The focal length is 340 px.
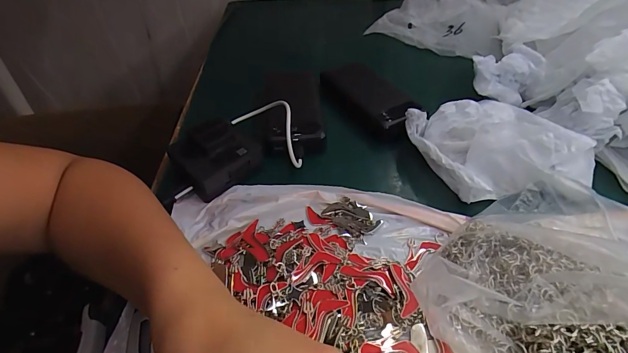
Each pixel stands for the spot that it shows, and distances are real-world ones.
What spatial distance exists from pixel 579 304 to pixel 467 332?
7.4 cm

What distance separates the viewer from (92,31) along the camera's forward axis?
918 mm

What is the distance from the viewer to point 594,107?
0.326m

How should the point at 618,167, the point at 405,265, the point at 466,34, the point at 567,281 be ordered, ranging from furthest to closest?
the point at 466,34 → the point at 618,167 → the point at 405,265 → the point at 567,281

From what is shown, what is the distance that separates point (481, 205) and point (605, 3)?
0.262m

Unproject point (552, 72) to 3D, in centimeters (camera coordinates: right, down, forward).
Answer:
(28.7, -12.5, 41.3)

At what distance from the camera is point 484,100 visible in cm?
41.9

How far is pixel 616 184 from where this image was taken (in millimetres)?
359

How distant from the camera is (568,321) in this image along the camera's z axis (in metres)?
0.228

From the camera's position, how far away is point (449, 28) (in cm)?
57.0

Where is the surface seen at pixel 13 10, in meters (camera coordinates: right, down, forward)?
(-0.754, -0.418, 0.865)

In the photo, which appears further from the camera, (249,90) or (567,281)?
(249,90)

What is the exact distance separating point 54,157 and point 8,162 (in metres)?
0.034

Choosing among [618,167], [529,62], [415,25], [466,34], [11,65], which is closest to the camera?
[618,167]

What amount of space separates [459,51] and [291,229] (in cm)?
42.0

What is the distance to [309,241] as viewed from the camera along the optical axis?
12.10 inches

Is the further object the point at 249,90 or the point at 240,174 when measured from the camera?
the point at 249,90

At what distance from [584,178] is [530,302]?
0.557ft

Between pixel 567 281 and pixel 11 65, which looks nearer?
pixel 567 281

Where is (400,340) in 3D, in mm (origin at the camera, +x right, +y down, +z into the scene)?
(62, 118, 248)

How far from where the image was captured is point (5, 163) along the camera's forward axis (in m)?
0.254

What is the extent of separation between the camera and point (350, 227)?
323mm

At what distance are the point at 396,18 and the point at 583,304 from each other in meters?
0.558
